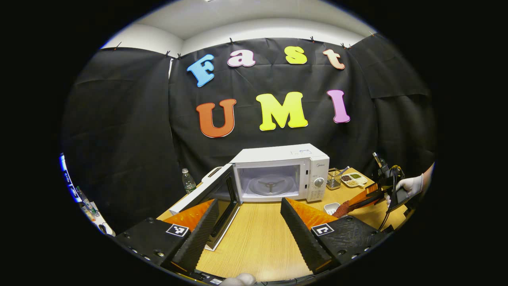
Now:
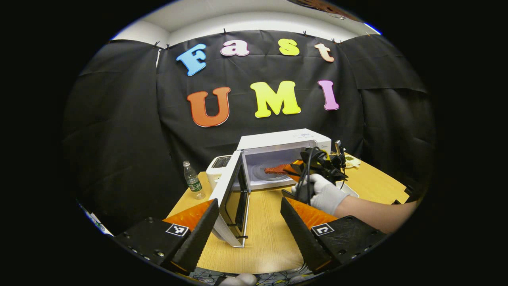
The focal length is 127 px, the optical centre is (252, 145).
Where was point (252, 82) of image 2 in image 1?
[258, 94]
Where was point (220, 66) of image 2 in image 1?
[227, 78]
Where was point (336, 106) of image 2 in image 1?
[347, 118]
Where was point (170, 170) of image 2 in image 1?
[177, 175]
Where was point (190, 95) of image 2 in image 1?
[199, 105]
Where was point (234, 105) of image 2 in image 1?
[239, 117]
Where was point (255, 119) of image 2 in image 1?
[260, 132]
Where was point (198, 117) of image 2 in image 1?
[205, 127]
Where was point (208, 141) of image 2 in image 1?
[214, 151]
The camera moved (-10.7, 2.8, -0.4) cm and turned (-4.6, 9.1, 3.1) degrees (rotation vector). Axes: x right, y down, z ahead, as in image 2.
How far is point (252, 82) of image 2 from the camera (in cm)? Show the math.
Same point in image 1: (258, 94)
Lens distortion: too large to triangulate
Estimated depth ≈ 77.8 cm
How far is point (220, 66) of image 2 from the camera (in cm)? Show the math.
Same point in image 1: (227, 78)
Lens distortion: too large to triangulate
Estimated depth ≈ 71.5 cm
